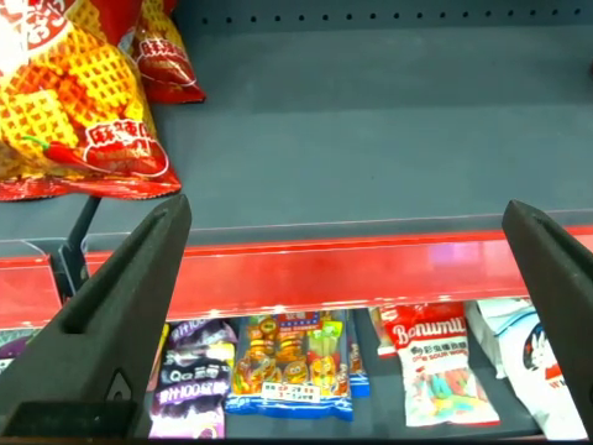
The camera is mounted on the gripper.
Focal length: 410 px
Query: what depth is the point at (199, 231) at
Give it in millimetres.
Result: 216 mm
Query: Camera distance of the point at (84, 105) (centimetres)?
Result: 21.6 cm
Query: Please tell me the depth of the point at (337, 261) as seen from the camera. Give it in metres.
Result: 0.212 m
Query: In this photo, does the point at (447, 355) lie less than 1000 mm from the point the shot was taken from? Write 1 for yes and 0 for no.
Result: 1
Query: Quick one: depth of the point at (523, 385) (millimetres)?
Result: 535 mm
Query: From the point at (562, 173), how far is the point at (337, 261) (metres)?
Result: 0.160 m
